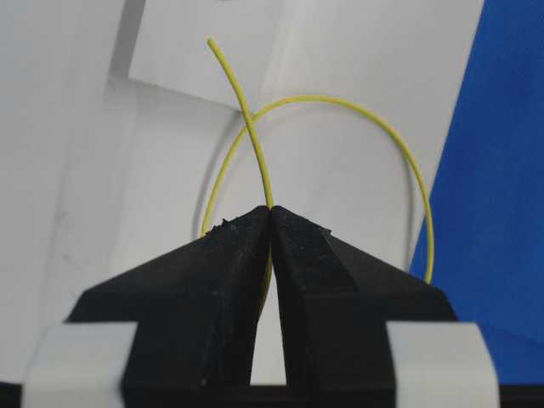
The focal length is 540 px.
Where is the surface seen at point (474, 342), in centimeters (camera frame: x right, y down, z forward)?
(2.6, 1.8, 6.7)

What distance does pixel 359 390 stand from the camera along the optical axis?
0.203 feet

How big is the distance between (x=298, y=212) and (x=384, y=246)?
0.157ft

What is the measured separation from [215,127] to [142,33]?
0.171 ft

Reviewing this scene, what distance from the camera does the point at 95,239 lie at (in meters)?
0.253

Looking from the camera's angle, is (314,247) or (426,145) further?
(426,145)

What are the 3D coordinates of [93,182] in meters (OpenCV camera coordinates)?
(-0.079, -0.009, 0.252)

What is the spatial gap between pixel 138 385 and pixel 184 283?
0.021 meters

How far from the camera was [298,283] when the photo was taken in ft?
0.282

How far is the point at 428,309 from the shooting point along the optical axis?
7.3cm

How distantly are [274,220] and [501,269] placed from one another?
0.600 feet

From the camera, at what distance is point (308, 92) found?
256 mm

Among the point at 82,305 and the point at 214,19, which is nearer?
the point at 82,305

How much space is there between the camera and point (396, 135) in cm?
25.8

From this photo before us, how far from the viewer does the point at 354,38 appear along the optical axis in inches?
10.09

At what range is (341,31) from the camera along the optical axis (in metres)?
0.256

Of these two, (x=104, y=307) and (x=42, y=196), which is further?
(x=42, y=196)

